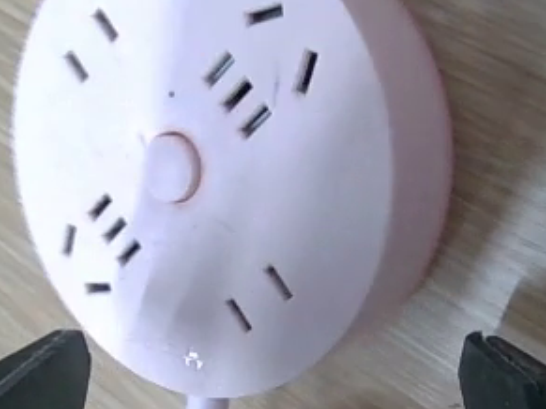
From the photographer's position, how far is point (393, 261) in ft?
0.457

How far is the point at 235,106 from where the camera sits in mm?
142

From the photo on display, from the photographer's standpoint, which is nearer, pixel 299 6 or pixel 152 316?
pixel 299 6

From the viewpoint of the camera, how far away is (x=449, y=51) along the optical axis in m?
0.148

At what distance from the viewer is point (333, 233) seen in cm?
13.6

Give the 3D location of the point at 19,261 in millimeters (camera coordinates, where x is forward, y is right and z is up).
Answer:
(244, -84, -19)

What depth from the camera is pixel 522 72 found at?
0.141 m

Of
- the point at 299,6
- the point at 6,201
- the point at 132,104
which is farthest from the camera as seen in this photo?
the point at 6,201

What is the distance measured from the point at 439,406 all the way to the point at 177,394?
0.085 metres

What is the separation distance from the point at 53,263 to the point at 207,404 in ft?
0.165

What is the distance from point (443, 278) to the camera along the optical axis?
160mm

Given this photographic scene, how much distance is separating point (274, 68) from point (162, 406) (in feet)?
0.419

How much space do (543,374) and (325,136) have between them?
55mm

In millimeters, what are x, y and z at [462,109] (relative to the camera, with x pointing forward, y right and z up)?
(149, 38, 19)

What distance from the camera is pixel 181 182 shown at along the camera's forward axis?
0.494 feet

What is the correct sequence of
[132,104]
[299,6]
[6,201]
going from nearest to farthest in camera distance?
1. [299,6]
2. [132,104]
3. [6,201]

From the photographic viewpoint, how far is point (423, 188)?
0.464ft

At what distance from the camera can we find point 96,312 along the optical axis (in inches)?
6.80

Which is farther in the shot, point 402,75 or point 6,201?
point 6,201

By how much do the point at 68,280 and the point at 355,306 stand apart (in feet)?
0.248

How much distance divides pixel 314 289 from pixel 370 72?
0.137 feet

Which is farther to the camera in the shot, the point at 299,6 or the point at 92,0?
the point at 92,0

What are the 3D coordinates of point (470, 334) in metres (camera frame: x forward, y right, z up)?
(0.146, 0.040, -0.026)
